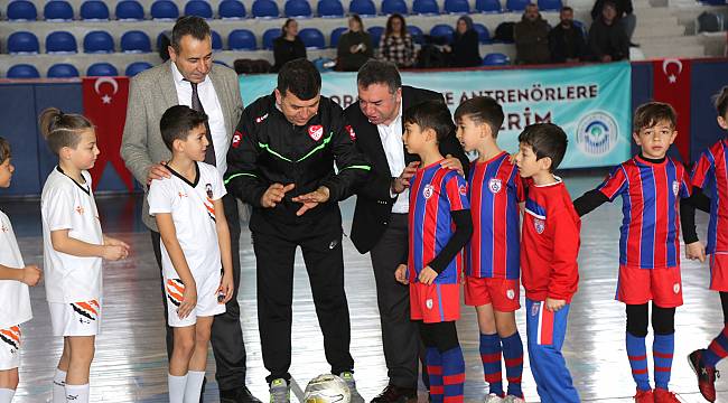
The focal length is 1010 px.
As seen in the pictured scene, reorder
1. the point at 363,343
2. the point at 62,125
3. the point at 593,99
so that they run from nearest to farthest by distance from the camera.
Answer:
1. the point at 62,125
2. the point at 363,343
3. the point at 593,99

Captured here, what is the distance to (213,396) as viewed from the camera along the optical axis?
5.62 metres

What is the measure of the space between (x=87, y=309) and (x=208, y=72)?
4.75ft

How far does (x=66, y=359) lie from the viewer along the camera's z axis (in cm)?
491

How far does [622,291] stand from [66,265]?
276cm

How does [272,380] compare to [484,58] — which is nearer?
[272,380]

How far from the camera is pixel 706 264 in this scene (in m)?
8.88

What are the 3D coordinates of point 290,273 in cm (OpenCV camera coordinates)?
(-39, 38, 538)

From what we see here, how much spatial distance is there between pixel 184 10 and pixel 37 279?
46.0 feet

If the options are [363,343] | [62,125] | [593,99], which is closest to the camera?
[62,125]

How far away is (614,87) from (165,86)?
1155 centimetres

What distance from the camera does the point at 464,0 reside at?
62.5 feet

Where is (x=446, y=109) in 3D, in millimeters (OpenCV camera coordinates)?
(407, -457, 5004)

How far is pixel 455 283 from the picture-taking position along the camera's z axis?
16.2ft

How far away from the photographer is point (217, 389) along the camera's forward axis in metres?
5.76

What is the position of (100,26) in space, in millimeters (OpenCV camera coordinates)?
(-4513, -2999, 17328)

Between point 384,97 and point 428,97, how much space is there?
1.53 feet

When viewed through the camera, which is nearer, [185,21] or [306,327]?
[185,21]

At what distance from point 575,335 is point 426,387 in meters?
1.49

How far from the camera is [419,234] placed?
4.96 meters

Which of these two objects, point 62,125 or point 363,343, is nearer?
point 62,125

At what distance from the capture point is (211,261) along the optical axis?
196 inches

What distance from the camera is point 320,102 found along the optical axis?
529cm
